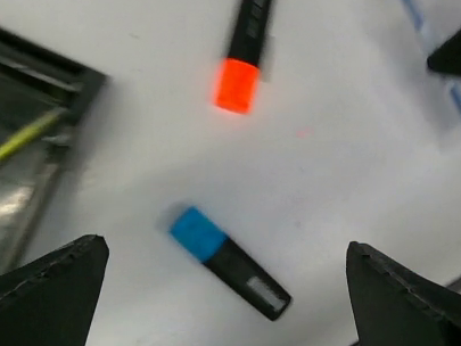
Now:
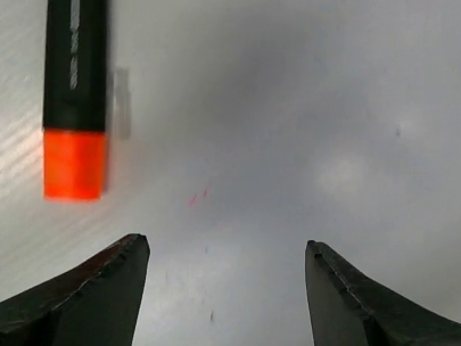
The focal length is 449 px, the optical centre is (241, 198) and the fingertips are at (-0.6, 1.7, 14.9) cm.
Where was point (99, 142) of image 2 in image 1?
[254, 76]
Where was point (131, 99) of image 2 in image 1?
[274, 58]
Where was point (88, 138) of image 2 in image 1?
[249, 70]
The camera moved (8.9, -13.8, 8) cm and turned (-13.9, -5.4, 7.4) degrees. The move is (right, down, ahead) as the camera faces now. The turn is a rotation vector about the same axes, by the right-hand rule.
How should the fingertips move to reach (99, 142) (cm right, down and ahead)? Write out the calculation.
Match in image 1: (254, 76)
Lens distortion: small
With the camera's turn undone = (254, 76) rotated by (13.9, 5.4, -7.4) degrees = (275, -57)
Shift in y = -57 - 142 = -199 px
Pixels from centre = -57 - 198 = -255 px
Depth = (focal length * move down - pixels from centre * move ahead) / shift = (449 * (-13.8) - (-255) * 8) / (-199) = (-6196.2 - (-2040)) / (-199) = -4156.2 / (-199) = 20.9 cm
Right of the camera = (x - centre x) * depth / focal length = (99 - 241) * 20.9 / 449 = -6.6 cm
Down from the camera = (y - centre y) * depth / focal length = (142 - 198) * 20.9 / 449 = -2.6 cm
From the fingertips = (right, down, depth) - fingertips = (-6.6, -2.6, 20.9) - (-0.6, 1.7, 14.9) = (-6.0, -4.3, 6.0) cm
Between the fingers? no
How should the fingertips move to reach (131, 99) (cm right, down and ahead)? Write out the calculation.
Match in image 1: (274, 58)
Lens distortion: small
With the camera's turn undone = (274, 58) rotated by (13.9, 5.4, -7.4) degrees = (295, -83)
Shift in y = -83 - 99 = -182 px
Pixels from centre = -83 - 198 = -281 px
Depth = (focal length * move down - pixels from centre * move ahead) / shift = (449 * (-13.8) - (-281) * 8) / (-182) = (-6196.2 - (-2248)) / (-182) = -3948.2 / (-182) = 21.7 cm
Right of the camera = (x - centre x) * depth / focal length = (131 - 241) * 21.7 / 449 = -5.3 cm
Down from the camera = (y - centre y) * depth / focal length = (99 - 198) * 21.7 / 449 = -4.8 cm
From the fingertips = (right, down, depth) - fingertips = (-5.3, -4.8, 21.7) - (-0.6, 1.7, 14.9) = (-4.7, -6.5, 6.8) cm
Between the fingers? no
